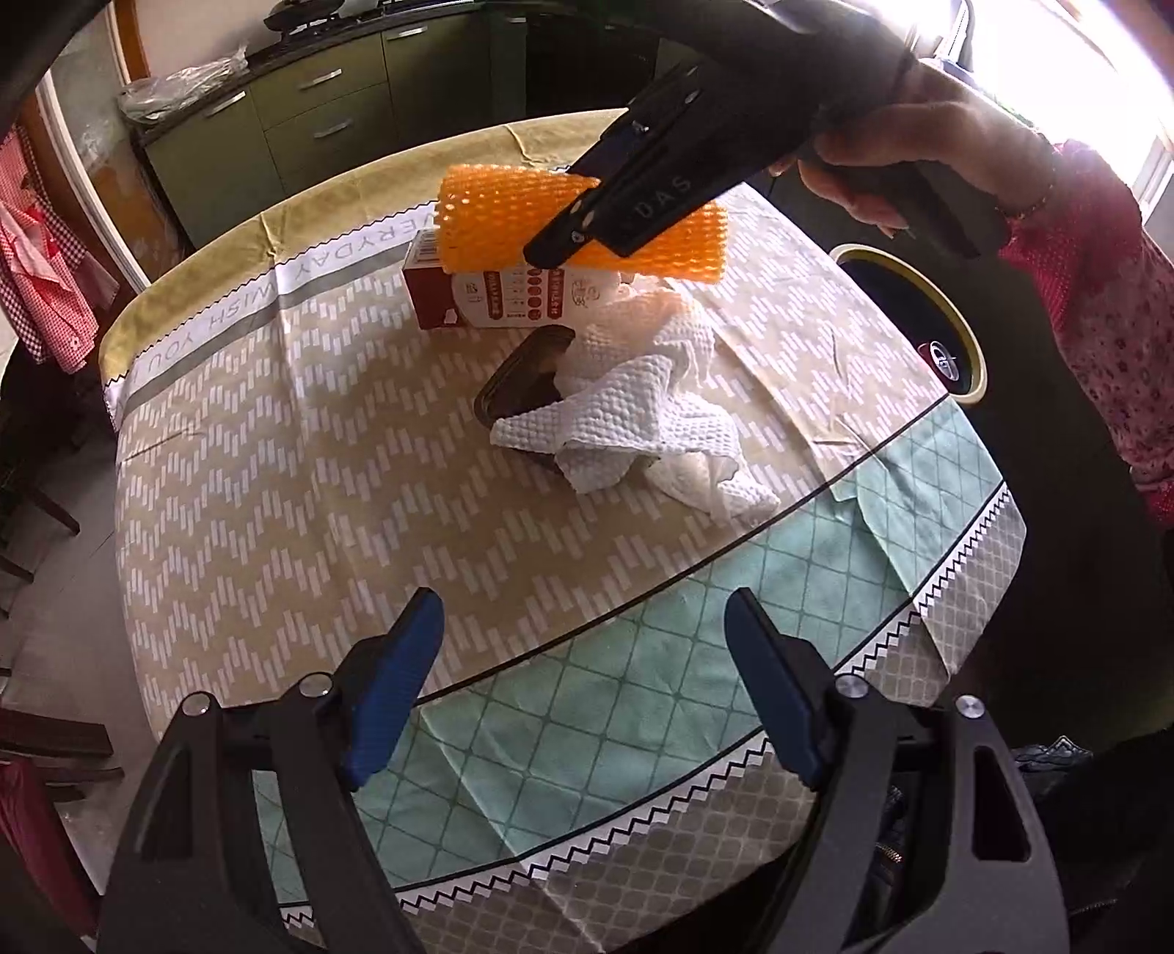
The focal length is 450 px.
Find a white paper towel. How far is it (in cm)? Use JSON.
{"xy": [629, 369], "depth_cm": 18.1}
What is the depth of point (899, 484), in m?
0.226
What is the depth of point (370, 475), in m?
0.209
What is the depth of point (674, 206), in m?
0.114
